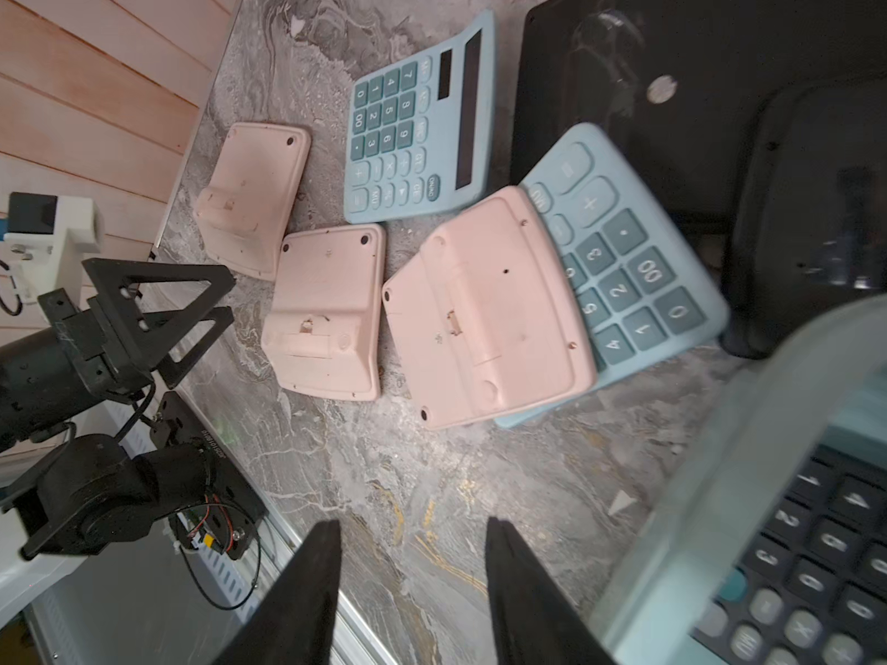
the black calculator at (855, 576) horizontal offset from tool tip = right 0.196m
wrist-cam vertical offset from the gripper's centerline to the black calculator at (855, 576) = down 0.080m
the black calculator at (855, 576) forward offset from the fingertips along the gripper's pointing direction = 0.042m
